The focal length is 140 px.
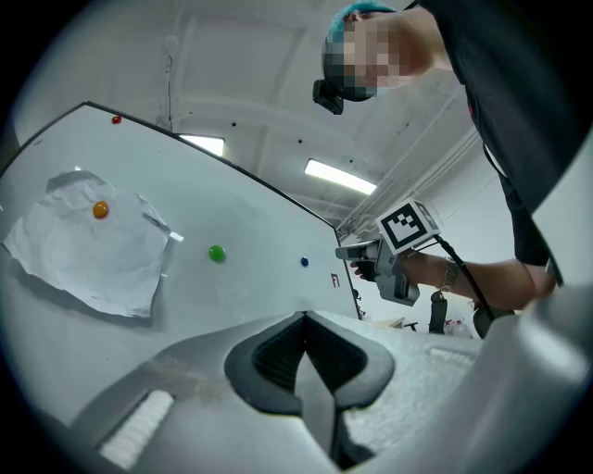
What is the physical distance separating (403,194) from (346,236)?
1.587 metres

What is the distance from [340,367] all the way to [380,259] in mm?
176

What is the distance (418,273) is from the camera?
0.190 meters

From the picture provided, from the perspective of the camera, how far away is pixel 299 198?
2841 millimetres

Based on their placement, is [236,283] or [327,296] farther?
[327,296]

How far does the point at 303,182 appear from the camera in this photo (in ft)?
8.450

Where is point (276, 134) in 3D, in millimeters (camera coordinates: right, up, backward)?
(-373, 1623, -1791)

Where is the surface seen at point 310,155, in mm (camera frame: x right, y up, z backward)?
(162, 1466, -2156)

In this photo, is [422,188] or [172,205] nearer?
[172,205]

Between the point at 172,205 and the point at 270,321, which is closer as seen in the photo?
the point at 270,321

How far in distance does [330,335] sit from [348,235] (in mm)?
3493

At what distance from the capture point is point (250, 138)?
1.771m

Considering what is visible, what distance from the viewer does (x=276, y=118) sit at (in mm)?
1580

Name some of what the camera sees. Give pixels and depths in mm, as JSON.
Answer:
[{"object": "green magnet", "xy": [215, 253], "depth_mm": 242}]

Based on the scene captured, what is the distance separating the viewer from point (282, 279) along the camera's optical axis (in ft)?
1.141

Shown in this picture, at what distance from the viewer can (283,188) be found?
262.0 cm

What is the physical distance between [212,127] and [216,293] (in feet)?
8.018

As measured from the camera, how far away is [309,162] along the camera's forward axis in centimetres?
153.0
